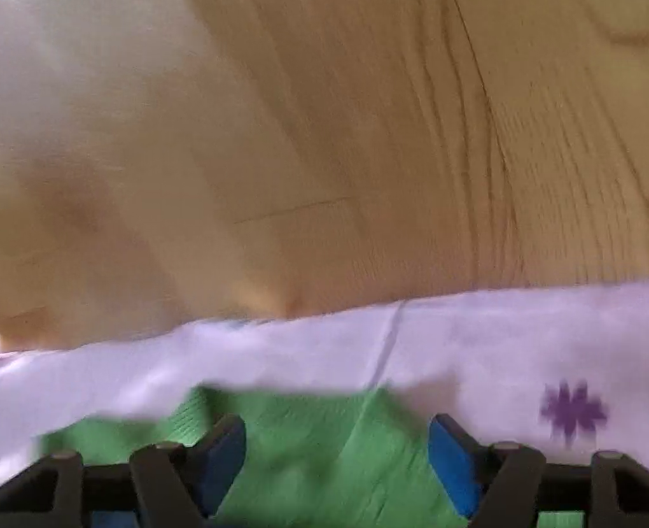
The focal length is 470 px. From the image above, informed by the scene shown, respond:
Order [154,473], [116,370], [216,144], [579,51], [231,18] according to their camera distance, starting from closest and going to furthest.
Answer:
[154,473]
[579,51]
[231,18]
[216,144]
[116,370]

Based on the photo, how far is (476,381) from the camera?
0.228 metres

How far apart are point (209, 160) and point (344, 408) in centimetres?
16.5

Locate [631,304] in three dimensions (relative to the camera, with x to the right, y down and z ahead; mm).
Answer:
(160, 17, 220)

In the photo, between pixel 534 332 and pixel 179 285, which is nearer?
pixel 534 332

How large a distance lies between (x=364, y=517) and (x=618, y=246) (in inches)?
7.34

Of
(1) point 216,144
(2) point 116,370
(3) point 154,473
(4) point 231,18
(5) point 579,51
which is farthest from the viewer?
(2) point 116,370

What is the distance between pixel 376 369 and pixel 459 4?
7.46 inches

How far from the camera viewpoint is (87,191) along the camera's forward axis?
1.103ft

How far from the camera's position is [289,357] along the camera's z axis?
0.976 ft

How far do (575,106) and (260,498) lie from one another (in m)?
0.231

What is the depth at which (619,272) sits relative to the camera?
0.233 m

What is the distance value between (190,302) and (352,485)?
23.1cm

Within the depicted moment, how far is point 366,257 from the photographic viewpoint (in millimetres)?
297

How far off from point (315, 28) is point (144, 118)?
0.125 m

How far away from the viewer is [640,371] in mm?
189

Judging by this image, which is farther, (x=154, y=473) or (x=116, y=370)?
(x=116, y=370)

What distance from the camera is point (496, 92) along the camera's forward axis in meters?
0.207

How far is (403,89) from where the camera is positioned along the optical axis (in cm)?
22.2

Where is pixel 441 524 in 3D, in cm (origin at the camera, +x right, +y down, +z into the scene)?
(4.2, 9.3, 15.5)

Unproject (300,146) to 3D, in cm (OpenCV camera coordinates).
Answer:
(-1.3, -6.4, 26.2)

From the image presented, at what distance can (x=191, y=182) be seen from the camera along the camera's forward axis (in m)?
0.302

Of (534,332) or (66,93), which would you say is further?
(66,93)
